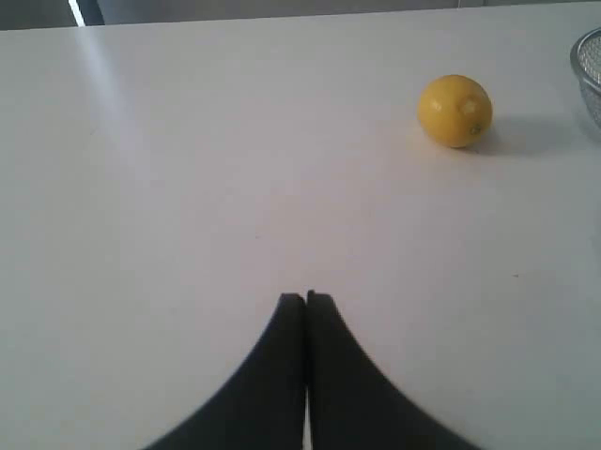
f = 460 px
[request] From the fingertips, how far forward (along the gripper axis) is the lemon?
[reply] 28.0 centimetres.
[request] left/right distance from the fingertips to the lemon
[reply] Right 12.6 centimetres.
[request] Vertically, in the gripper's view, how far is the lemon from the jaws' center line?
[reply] Up 1.3 centimetres.
